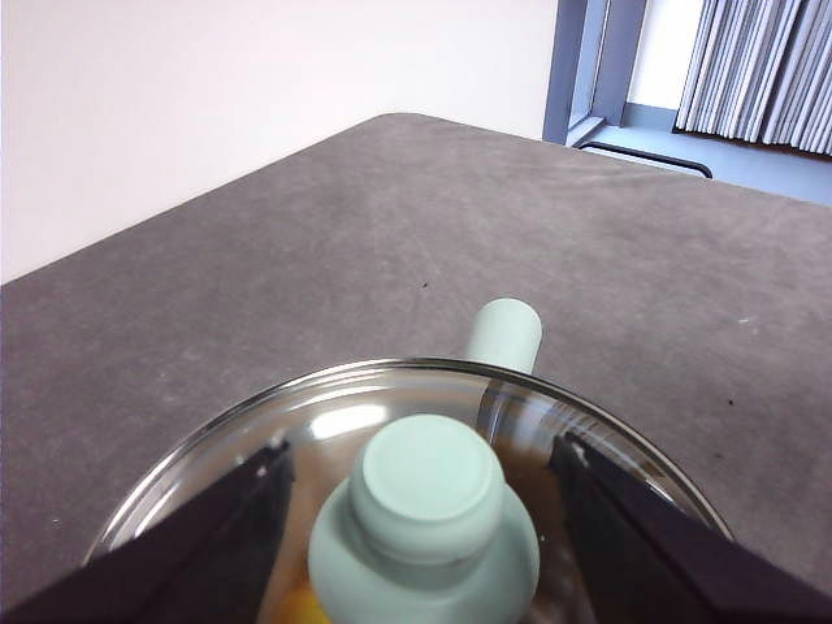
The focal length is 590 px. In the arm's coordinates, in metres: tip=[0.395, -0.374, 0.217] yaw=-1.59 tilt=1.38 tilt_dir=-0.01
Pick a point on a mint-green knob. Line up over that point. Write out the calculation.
Mint-green knob: at (423, 501)
Going straight down, the gripper lands at: (430, 454)
Gap right in the image ≈ -0.002 m
Gap up in the image ≈ -0.014 m
Image right, in the arm's axes = (cos(yaw), sin(yaw)) = (cos(-1.59), sin(-1.59)) = (-0.019, -1.000)
Image up, in the arm's axes = (-sin(yaw), cos(yaw)) = (1.000, -0.019)
Move = gap right × image right + gap up × image up = -0.002 × (-0.019, -1.000) + (-0.014) × (1.000, -0.019) = (-0.014, 0.002) m
Goal = tip + move = (0.395, -0.374) + (-0.014, 0.002) = (0.381, -0.372) m
Distance to move = √((-0.014)² + 0.002²) = 0.014 m
Already lined up (within 0.02 m)? 0.014 < 0.02, so yes
